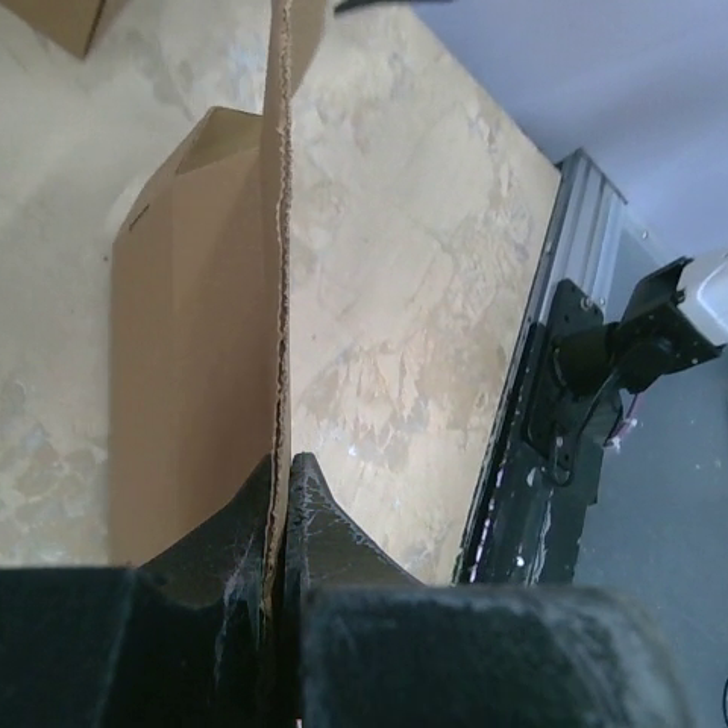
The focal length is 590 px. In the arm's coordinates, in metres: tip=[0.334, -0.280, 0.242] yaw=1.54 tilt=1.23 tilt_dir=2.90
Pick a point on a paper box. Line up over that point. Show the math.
Paper box: at (73, 23)
Going straight down, the gripper lands at: (98, 528)
Error right in the image ≈ -0.061 m
Error up in the image ≈ 0.295 m
Image right, in the arm's axes = (cos(yaw), sin(yaw)) = (cos(1.54), sin(1.54)) = (0.031, 1.000)
Image up, in the arm's axes = (-sin(yaw), cos(yaw)) = (-1.000, 0.031)
Move = error right * image right + error up * image up = -0.061 * (0.031, 1.000) + 0.295 * (-1.000, 0.031) = (-0.297, -0.052) m
Target = tip + move = (0.334, -0.280) + (-0.297, -0.052) = (0.037, -0.332) m
Length of the move = sqrt((-0.297)^2 + (-0.052)^2) = 0.302 m
Lined up before moving (within 0.02 m)? 0.302 >= 0.02, so no
